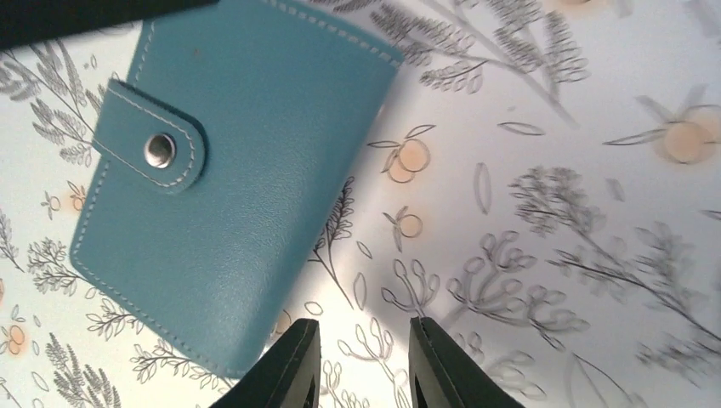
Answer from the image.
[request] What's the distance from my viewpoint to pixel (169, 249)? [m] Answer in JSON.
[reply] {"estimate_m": 0.107}
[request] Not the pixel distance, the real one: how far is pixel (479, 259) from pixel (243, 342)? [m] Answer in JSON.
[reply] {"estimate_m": 0.072}
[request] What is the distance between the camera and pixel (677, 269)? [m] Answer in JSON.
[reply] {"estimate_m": 0.090}
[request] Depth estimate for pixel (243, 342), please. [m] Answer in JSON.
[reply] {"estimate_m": 0.106}
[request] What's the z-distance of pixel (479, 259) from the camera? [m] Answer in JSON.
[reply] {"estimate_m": 0.103}
